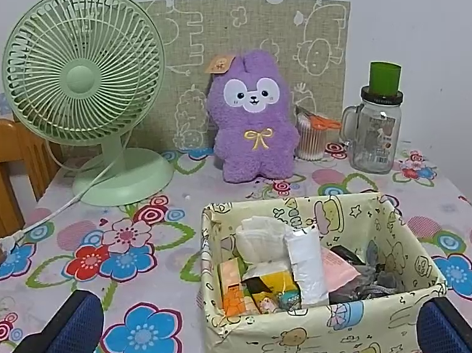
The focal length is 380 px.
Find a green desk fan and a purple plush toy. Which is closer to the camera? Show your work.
Green desk fan: at (84, 59), depth ≈ 39.3 cm
Purple plush toy: at (248, 98), depth ≈ 58.9 cm
Comparison: 39.3 < 58.9
Closer: green desk fan
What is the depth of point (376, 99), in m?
0.577
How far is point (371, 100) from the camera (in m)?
0.583
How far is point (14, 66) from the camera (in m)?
0.381
